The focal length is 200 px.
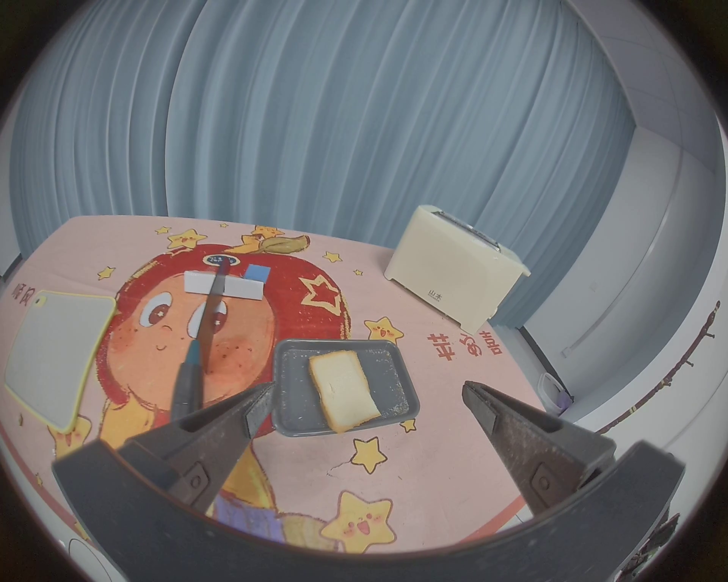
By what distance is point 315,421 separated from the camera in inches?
6.45

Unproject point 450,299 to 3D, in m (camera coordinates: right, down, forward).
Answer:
(0.162, 0.015, 0.354)

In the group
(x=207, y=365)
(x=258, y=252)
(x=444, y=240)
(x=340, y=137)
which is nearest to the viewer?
(x=207, y=365)

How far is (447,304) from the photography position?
0.36 metres

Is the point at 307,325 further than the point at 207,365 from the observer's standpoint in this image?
Yes

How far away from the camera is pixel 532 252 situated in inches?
50.45

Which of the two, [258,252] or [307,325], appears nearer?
[307,325]

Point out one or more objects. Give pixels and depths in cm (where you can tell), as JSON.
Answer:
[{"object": "knife", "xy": [199, 334]}, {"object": "small white block", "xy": [223, 285], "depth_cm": 23.5}]

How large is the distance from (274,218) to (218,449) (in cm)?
98.8

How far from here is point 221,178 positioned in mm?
695

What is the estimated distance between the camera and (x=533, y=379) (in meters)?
1.46

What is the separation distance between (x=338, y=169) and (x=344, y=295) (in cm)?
68.3

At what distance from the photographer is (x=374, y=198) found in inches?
35.07

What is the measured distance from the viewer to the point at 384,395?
0.21m

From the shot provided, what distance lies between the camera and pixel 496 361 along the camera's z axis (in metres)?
0.32

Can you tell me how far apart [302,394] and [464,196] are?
114.9 cm

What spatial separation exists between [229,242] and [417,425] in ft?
1.45

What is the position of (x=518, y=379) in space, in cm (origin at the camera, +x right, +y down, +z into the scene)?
(30.0, 17.0, 30.3)
